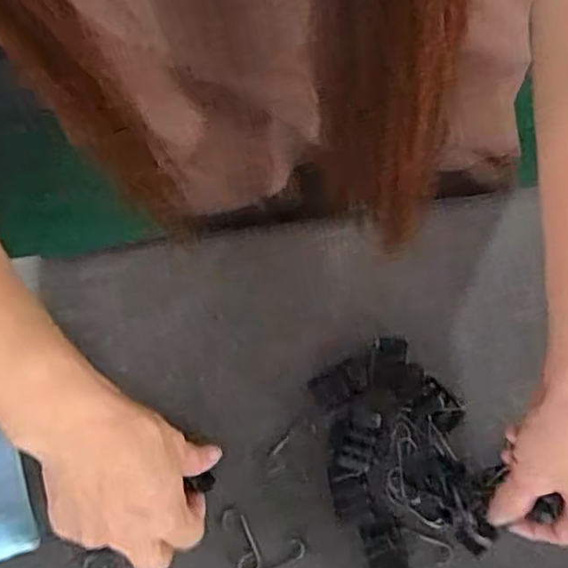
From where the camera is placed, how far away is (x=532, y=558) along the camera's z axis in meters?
0.394

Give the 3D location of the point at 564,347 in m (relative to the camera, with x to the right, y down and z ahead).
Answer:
(0.139, 0.031, 0.303)

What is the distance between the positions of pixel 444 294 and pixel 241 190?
17.0 centimetres

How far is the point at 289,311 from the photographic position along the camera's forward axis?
482 millimetres

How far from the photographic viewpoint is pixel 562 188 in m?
0.291

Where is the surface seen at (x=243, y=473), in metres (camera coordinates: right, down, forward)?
(-0.022, 0.125, 0.449)

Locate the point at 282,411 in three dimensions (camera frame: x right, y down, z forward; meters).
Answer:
(0.003, 0.087, 0.457)

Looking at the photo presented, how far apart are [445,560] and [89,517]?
21.0 cm

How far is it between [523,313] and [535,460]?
0.490 feet

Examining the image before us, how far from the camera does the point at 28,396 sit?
344mm

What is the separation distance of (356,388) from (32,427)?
196mm

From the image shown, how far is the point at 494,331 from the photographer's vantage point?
1.485 ft

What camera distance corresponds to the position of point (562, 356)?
30.5 centimetres

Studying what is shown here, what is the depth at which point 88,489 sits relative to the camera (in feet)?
1.225

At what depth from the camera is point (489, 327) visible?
455mm

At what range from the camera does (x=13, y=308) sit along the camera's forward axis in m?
0.341
